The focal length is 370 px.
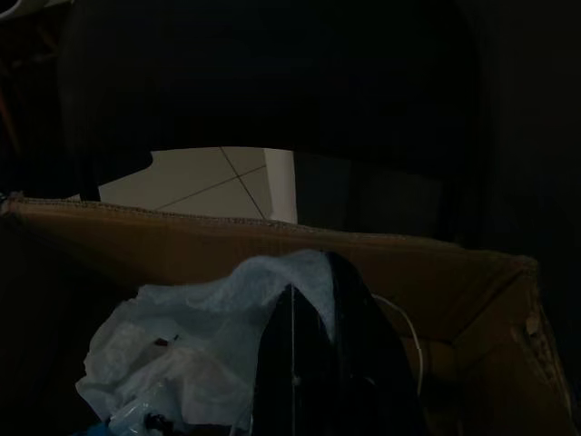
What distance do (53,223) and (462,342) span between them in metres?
0.391

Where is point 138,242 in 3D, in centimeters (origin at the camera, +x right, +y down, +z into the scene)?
(-13.2, 2.5, 31.9)

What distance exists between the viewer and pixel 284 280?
3.69 inches

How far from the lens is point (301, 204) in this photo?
0.762 m

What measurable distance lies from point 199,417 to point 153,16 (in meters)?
0.343

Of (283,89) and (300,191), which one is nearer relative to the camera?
(283,89)

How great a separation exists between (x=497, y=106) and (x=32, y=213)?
426mm

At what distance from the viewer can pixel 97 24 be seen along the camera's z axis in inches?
13.77

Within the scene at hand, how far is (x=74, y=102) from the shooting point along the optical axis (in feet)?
1.241

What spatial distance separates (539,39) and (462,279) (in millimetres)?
199

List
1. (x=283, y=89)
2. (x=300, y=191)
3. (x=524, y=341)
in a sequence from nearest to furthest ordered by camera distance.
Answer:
(x=524, y=341)
(x=283, y=89)
(x=300, y=191)

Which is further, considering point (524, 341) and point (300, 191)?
point (300, 191)

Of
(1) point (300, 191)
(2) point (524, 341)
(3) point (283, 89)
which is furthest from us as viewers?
(1) point (300, 191)

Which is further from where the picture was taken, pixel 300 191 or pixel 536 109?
pixel 300 191

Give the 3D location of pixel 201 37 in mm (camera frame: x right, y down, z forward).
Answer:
(-83, -161, 338)

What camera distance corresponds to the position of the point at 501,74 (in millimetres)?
328

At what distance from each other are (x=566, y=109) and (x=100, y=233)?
1.315 ft

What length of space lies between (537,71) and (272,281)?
1.057 ft

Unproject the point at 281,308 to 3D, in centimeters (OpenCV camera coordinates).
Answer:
(-0.2, 2.1, 8.2)

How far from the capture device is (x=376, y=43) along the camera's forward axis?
320 millimetres

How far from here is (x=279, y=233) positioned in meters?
0.288

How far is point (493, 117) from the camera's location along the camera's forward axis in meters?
0.347

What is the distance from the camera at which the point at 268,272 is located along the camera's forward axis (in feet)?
0.320
